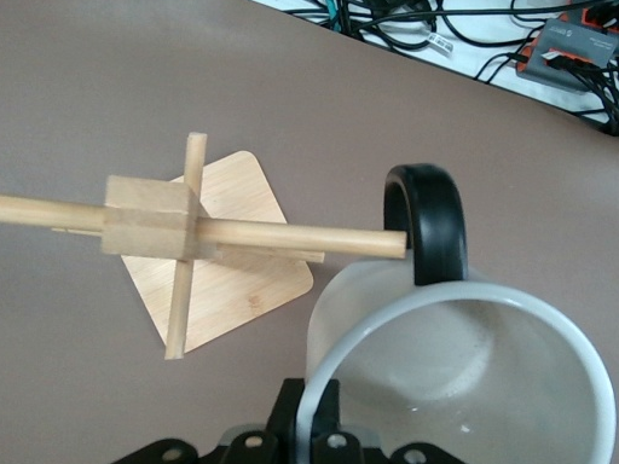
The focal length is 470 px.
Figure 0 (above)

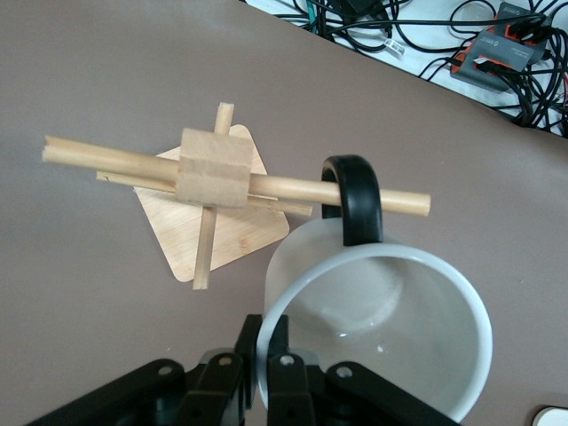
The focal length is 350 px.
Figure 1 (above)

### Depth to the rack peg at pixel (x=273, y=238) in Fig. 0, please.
Estimated at 6.9 inches.

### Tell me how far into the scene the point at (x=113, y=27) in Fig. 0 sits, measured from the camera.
It's about 19.3 inches away.

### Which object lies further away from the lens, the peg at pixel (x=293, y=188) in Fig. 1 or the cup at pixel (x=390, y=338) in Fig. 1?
The cup is the farther one.

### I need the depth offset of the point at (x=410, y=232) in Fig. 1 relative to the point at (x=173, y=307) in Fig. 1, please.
It's 2.7 inches deeper.

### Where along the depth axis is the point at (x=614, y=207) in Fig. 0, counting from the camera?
I'd say 21.8 inches.

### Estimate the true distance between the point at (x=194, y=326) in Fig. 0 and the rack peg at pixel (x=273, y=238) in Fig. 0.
Roughly 12.7 inches in a straight line.

